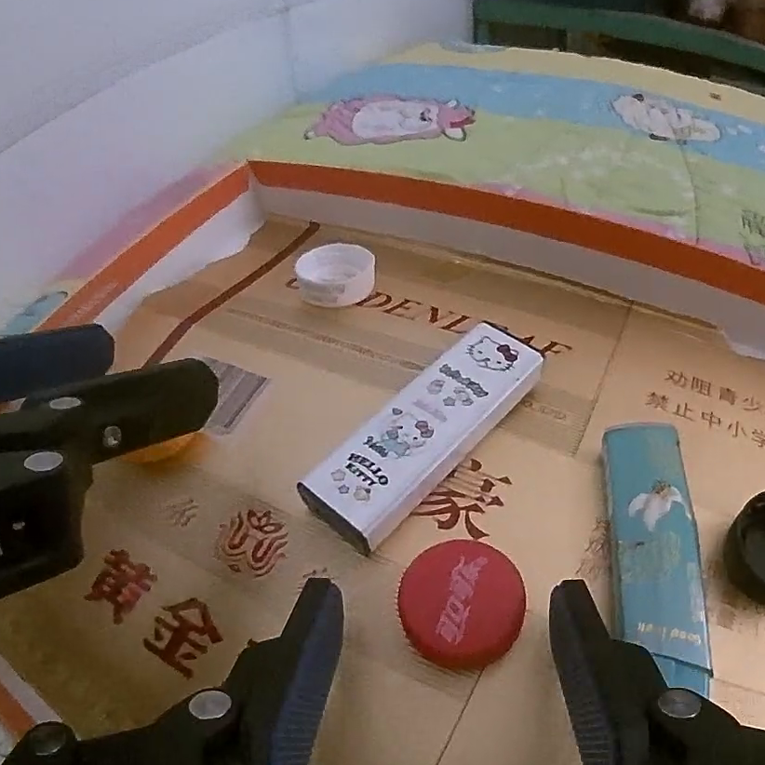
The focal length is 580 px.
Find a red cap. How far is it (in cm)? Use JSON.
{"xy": [462, 613], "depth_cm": 12.4}
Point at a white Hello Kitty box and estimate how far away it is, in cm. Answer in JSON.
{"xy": [424, 434], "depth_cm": 15.3}
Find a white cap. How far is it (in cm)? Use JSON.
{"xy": [336, 275], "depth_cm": 20.9}
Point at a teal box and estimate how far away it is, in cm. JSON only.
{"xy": [654, 543], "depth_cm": 13.3}
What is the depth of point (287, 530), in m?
0.150
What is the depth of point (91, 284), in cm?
18.5
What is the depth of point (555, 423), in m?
0.171
